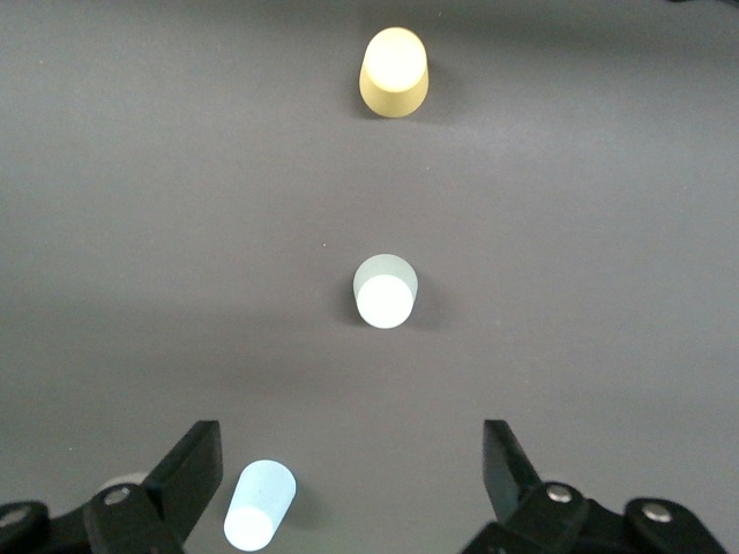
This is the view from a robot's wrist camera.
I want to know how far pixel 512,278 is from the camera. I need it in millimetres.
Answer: 533 millimetres
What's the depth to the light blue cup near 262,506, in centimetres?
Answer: 51.5 centimetres
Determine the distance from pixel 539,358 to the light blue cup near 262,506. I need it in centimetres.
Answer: 37.5 centimetres
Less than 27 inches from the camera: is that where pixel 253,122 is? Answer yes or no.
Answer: yes
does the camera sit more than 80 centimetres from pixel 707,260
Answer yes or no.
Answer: no
